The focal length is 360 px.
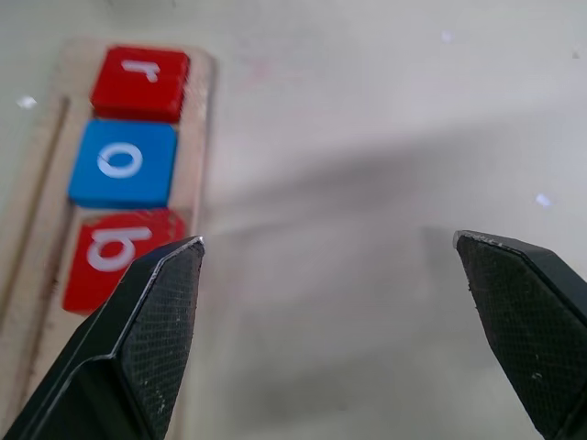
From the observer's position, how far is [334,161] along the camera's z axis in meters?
0.138

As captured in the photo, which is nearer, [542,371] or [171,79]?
[542,371]

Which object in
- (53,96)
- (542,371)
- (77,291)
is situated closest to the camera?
(542,371)

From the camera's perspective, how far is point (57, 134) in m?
0.130

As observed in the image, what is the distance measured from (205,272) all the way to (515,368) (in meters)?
0.087

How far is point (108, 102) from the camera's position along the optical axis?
13.0cm

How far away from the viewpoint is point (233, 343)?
0.109 m

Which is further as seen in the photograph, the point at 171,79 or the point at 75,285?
the point at 171,79

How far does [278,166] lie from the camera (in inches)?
5.32

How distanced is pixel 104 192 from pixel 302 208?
0.066m

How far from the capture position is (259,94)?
0.148 m

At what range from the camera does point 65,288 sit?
0.346ft

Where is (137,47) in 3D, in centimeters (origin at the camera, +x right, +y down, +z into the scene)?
(-6.0, -6.8, 14.1)

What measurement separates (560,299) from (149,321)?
7.5cm

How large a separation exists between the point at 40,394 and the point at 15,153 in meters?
0.107

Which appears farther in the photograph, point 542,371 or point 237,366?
point 237,366

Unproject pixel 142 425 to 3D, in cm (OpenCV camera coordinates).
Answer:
(-2.6, 3.6, 6.3)

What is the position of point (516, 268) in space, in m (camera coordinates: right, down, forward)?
(0.048, 0.010, 0.076)

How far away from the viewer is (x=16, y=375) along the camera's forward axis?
0.099m

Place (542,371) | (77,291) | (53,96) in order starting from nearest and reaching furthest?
(542,371)
(77,291)
(53,96)

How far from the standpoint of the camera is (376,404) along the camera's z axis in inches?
4.09

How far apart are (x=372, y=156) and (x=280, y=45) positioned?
0.067m

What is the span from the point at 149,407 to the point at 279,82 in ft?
0.420
